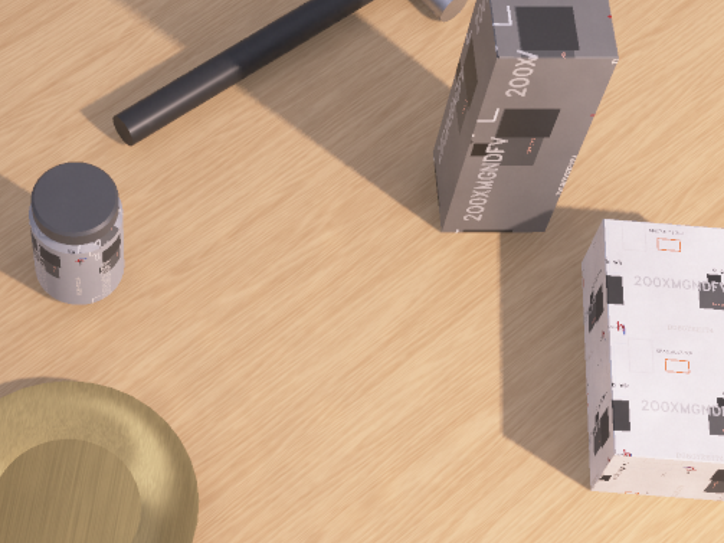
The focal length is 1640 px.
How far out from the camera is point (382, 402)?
1098 mm

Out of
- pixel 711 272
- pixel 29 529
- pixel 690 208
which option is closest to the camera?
pixel 29 529

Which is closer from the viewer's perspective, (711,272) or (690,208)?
(711,272)

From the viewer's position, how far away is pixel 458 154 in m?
1.104

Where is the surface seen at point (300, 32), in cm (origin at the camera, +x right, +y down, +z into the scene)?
(-4.6, -17.6, 121.1)

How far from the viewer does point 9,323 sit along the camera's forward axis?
3.589 ft

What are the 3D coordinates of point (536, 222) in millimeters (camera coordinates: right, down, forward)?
(122, -34, 1163)

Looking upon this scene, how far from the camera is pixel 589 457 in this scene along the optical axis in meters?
1.096

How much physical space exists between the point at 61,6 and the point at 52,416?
1.113 feet

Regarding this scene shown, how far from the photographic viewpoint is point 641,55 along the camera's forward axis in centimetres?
126.3

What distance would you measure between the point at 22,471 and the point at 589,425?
0.375m

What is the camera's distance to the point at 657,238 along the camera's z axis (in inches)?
43.72

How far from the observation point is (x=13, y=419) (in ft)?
3.441

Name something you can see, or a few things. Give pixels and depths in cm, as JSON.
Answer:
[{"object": "box", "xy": [523, 97], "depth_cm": 102.4}, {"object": "jar", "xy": [77, 232], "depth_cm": 102.4}, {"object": "plate", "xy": [64, 507], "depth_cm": 103.2}]

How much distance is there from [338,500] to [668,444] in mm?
211

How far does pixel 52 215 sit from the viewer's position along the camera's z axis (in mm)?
1027
